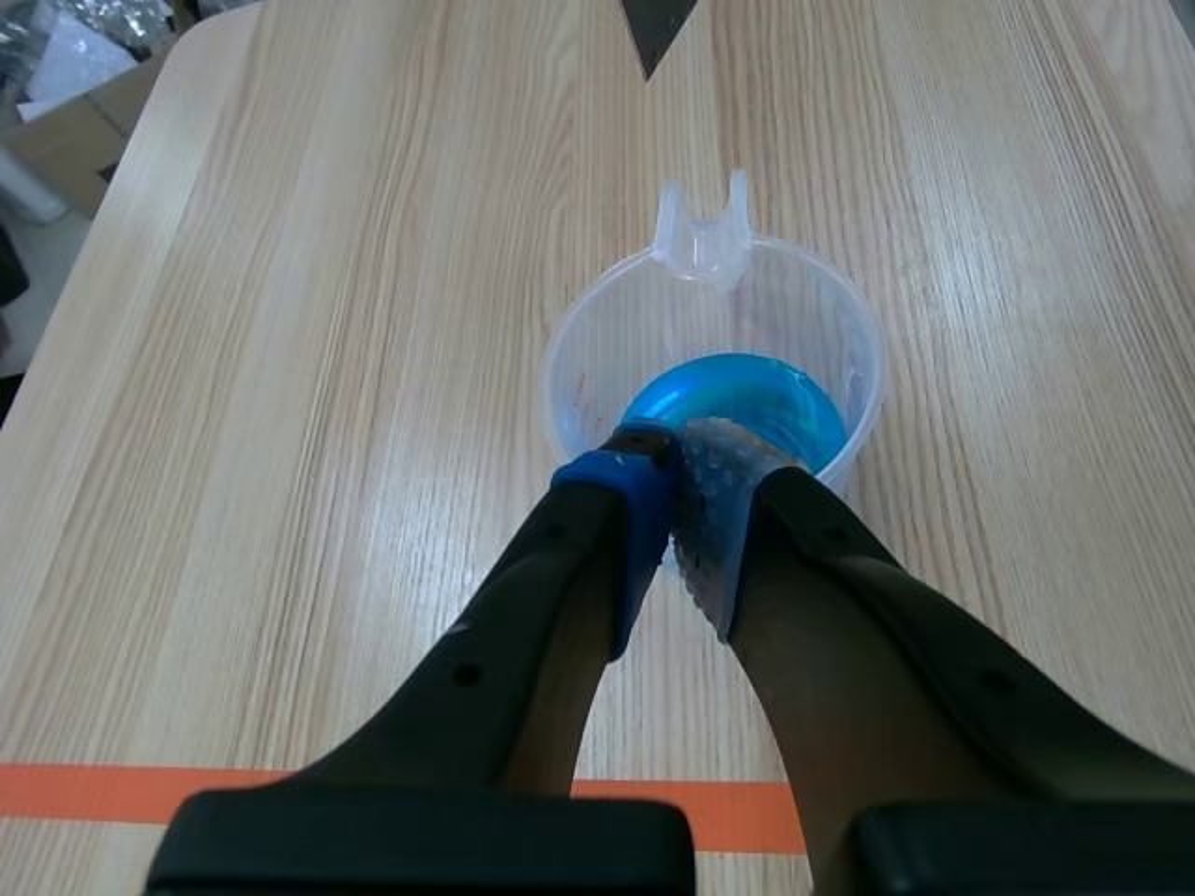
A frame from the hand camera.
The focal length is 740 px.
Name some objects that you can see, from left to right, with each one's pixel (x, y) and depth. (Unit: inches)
cardboard box: [77, 146], 57.6 in
clear plastic cup: [716, 286], 8.9 in

